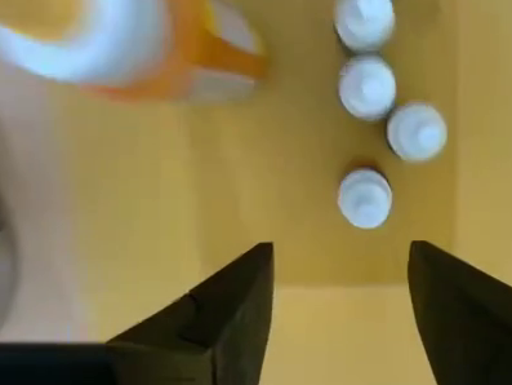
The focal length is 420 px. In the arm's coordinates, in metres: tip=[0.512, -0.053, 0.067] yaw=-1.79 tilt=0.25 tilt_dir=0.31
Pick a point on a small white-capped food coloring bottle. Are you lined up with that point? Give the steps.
Small white-capped food coloring bottle: pixel (365, 197)
Going straight down, the gripper lands at: (351, 224)
Offset right in the image ≈ 0.005 m
Offset up in the image ≈ 0.009 m
Image right, in the arm's axes = (cos(yaw), sin(yaw)) = (cos(-1.79), sin(-1.79)) = (-0.217, -0.976)
Image up, in the arm's axes = (-sin(yaw), cos(yaw)) = (0.976, -0.217)
Move = offset right × image right + offset up × image up = 0.005 × (-0.217, -0.976) + 0.009 × (0.976, -0.217) = (0.008, -0.007) m
Goal = tip + move = (0.512, -0.053) + (0.008, -0.007) = (0.520, -0.060) m
Length of the move = √(0.008² + (-0.007)²) = 0.011 m
Lined up (within 0.02 m)? 0.011 < 0.02, so yes
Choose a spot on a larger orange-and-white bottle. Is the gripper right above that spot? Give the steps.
Larger orange-and-white bottle: pixel (111, 22)
Going straight down, the gripper lands at: (351, 224)
Offset right in the image ≈ -0.039 m
Offset up in the image ≈ 0.052 m
Image right, in the arm's axes = (cos(yaw), sin(yaw)) = (cos(-1.79), sin(-1.79)) = (-0.217, -0.976)
Image up, in the arm's axes = (-sin(yaw), cos(yaw)) = (0.976, -0.217)
Move = offset right × image right + offset up × image up = -0.039 × (-0.217, -0.976) + 0.052 × (0.976, -0.217) = (0.059, 0.027) m
Goal = tip + move = (0.512, -0.053) + (0.059, 0.027) = (0.571, -0.026) m
Length of the move = √(0.059² + 0.027²) = 0.065 m
Lined up (within 0.02 m)? 0.065 ≥ 0.02, so no
